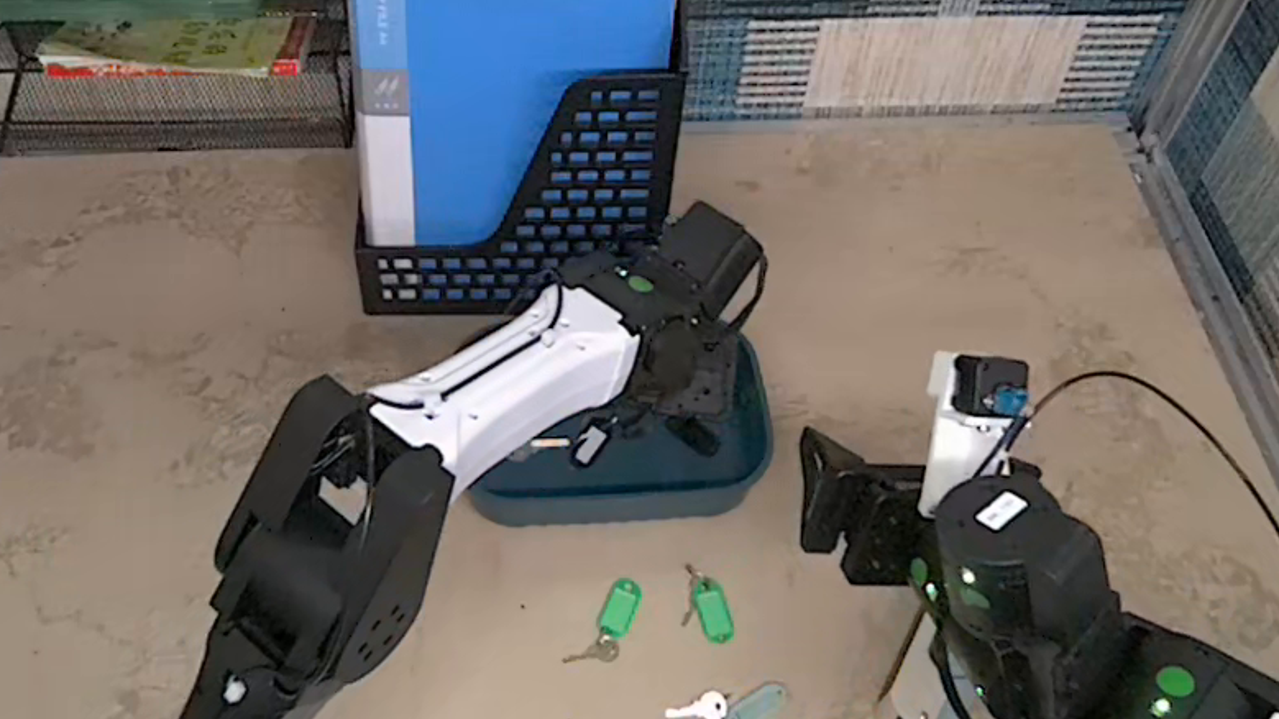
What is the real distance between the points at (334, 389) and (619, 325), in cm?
18.1
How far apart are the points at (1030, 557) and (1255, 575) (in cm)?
50.7
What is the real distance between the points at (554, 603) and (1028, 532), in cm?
43.6
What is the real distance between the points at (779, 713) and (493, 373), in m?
0.38
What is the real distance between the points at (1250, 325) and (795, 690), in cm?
58.4
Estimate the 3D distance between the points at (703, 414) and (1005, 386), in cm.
28.7
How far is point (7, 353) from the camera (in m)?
1.08
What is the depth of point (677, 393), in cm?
91.2
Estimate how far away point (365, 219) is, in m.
1.05
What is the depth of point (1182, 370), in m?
1.07
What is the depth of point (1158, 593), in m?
0.93
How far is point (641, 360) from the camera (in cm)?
74.0
